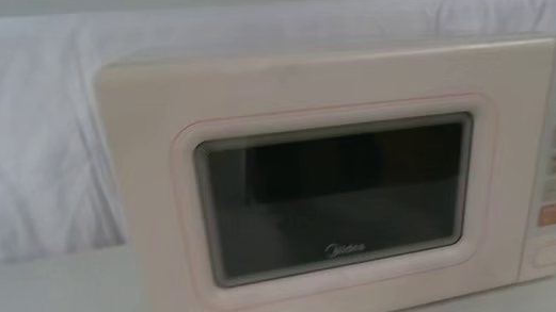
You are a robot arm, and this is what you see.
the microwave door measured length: 23 cm
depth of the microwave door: 35 cm
